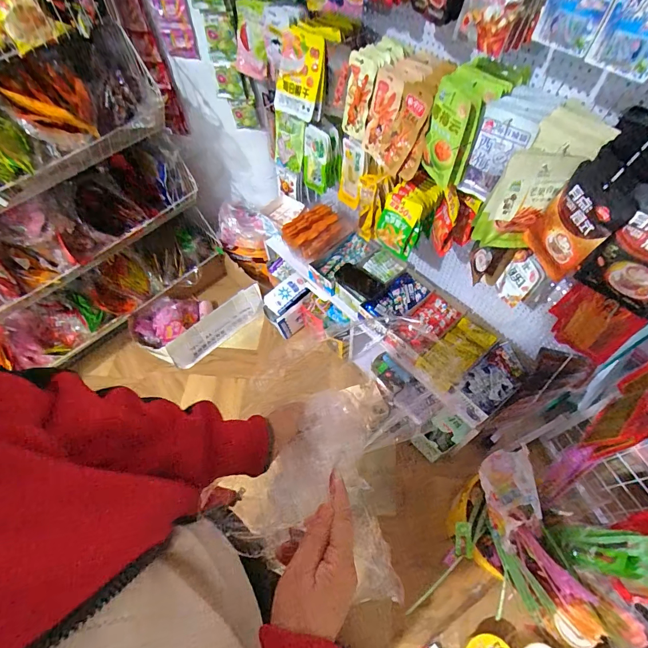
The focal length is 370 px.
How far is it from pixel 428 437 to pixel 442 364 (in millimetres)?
238

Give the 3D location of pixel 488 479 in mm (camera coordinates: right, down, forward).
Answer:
(395, 373, 885)

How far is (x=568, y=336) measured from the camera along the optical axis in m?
0.855

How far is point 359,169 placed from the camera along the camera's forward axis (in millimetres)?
950

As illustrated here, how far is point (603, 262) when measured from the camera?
1.751ft

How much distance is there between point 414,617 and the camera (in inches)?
40.12

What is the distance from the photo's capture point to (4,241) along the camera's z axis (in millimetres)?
1059

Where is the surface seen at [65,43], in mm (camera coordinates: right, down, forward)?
(-630, -684, 897)

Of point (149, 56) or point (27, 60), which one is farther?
point (149, 56)

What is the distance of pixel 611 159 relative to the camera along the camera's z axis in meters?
0.542

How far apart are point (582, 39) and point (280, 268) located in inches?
41.69

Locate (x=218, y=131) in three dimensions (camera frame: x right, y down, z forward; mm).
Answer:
(-357, -654, 1251)

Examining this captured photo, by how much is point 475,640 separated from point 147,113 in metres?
1.604

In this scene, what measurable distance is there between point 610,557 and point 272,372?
1091 millimetres

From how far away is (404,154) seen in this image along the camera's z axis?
2.557 ft

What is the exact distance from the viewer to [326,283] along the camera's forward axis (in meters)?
1.203

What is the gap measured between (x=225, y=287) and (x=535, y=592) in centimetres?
136.7

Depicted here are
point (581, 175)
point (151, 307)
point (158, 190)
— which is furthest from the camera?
point (151, 307)

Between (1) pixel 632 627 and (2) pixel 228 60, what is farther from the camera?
(2) pixel 228 60

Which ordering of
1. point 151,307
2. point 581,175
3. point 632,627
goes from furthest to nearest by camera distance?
1. point 151,307
2. point 632,627
3. point 581,175

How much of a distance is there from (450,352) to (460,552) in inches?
19.61

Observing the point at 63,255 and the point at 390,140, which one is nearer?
the point at 390,140

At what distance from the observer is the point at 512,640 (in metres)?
0.953
